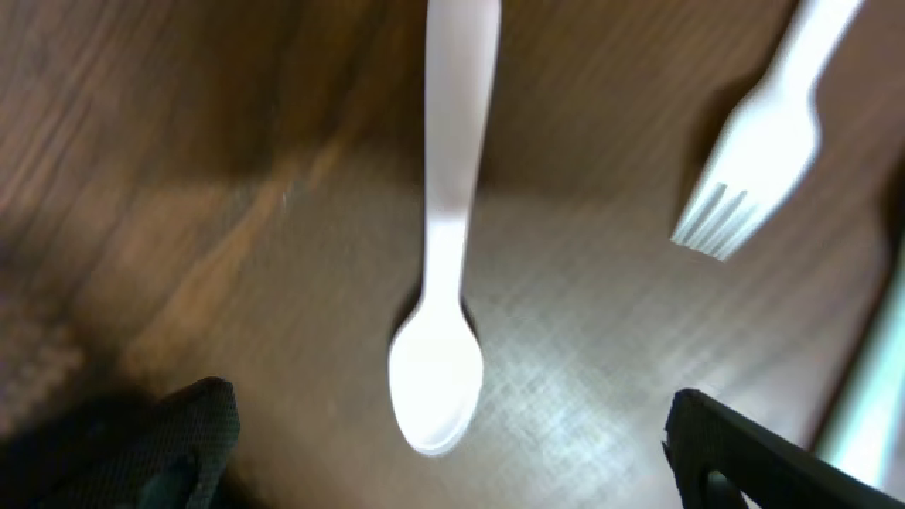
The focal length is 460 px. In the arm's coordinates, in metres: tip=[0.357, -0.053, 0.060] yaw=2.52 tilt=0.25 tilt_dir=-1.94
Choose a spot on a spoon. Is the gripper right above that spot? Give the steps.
Spoon: pixel (434, 351)
Spot straight below the gripper: (461, 312)
Offset right in the image ≈ -0.010 m
Offset up in the image ≈ -0.016 m
Image right, in the arm's axes = (cos(yaw), sin(yaw)) = (cos(2.52), sin(2.52)) = (-0.813, 0.582)
Image up, in the arm's axes = (-sin(yaw), cos(yaw)) = (-0.582, -0.813)
Move = offset right * image right + offset up * image up = -0.010 * (-0.813, 0.582) + (-0.016) * (-0.582, -0.813) = (0.017, 0.007) m
New position = tip + move = (0.357, -0.053) + (0.017, 0.007) = (0.374, -0.046) m
Distance to move = sqrt(0.017^2 + 0.007^2) = 0.018 m
Lined up (within 0.02 m)? 0.018 < 0.02, so yes
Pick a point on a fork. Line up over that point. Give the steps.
Fork: pixel (768, 142)
Spot straight below the gripper: (461, 312)
Offset right in the image ≈ 0.092 m
Offset up in the image ≈ 0.059 m
Image right, in the arm's axes = (cos(yaw), sin(yaw)) = (cos(2.52), sin(2.52)) = (-0.813, 0.582)
Image up, in the arm's axes = (-sin(yaw), cos(yaw)) = (-0.582, -0.813)
Move = offset right * image right + offset up * image up = 0.092 * (-0.813, 0.582) + 0.059 * (-0.582, -0.813) = (-0.109, 0.006) m
New position = tip + move = (0.357, -0.053) + (-0.109, 0.006) = (0.248, -0.047) m
Distance to move = sqrt((-0.109)^2 + 0.006^2) = 0.109 m
Lined up to begin with (within 0.02 m)? 0.109 >= 0.02, so no
